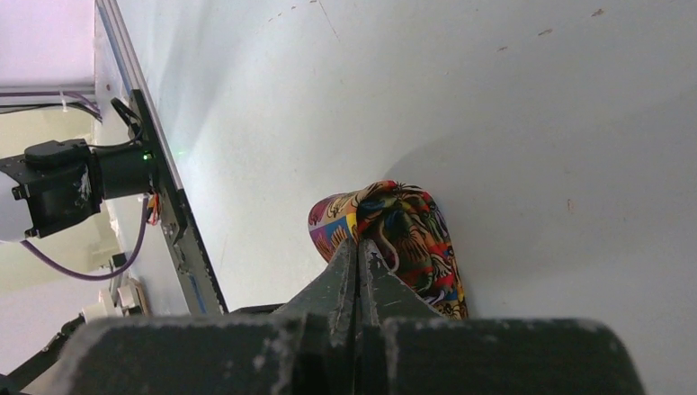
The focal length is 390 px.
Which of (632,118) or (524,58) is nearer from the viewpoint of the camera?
(632,118)

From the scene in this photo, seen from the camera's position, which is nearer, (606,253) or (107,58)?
(606,253)

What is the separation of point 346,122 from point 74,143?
37.4 cm

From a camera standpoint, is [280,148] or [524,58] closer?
[524,58]

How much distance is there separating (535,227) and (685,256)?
4.3cm

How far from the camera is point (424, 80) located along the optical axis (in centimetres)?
16.3

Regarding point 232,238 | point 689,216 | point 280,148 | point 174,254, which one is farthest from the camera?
point 174,254

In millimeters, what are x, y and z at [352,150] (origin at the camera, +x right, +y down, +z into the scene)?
(2, -25, 208)

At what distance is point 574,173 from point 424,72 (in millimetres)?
72

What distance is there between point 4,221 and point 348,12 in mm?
396

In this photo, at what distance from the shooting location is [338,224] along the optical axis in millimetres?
148

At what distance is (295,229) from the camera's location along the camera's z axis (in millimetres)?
271

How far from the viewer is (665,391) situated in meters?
0.116

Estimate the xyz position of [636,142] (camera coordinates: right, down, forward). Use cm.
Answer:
(8.4, -1.6, 10.9)

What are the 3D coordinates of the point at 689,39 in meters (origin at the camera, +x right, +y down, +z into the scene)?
(0.088, -0.041, 0.096)

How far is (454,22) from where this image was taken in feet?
0.480

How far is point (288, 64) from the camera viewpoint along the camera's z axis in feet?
0.778

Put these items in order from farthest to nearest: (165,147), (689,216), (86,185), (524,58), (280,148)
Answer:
(165,147) → (86,185) → (280,148) → (524,58) → (689,216)

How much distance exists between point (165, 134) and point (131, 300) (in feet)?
1.565

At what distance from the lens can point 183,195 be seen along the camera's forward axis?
1.491 feet

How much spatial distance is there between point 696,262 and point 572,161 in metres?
0.043

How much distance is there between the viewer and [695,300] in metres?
0.105

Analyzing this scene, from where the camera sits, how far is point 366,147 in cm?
19.9
